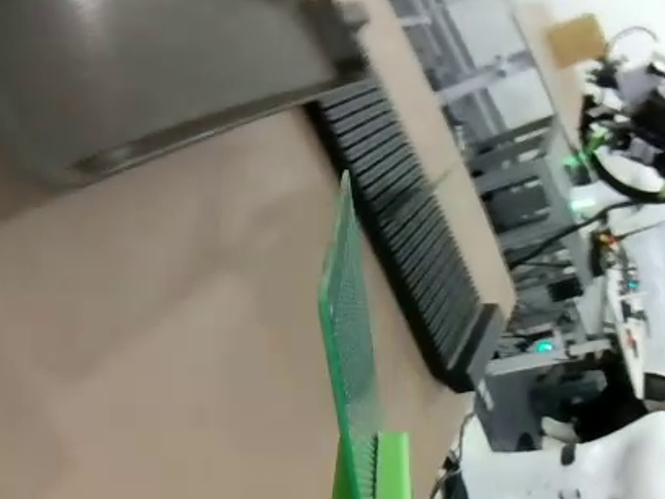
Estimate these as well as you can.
Q: Measure how far the point at (447,493) and the point at (217,299) are from each other.
A: 0.312 m
B: 0.157 m
C: 0.619 m
A: C
Q: Of the point at (628,258) and the point at (312,377), is the latter farther from the camera?
A: No
B: Yes
A: A
Q: How much distance separates the camera from the point at (447,493)?
A: 0.881 m
B: 0.518 m
C: 0.305 m
A: A
Q: How far apart are the point at (134,173) and the point at (312,377) in real space, point to point?
A: 0.234 m
B: 0.122 m
C: 0.451 m
A: A
Q: How much larger is the depth of the point at (276,17) than that of the point at (217,299)?
A: 0.073 m
B: 0.109 m
C: 0.049 m
A: A
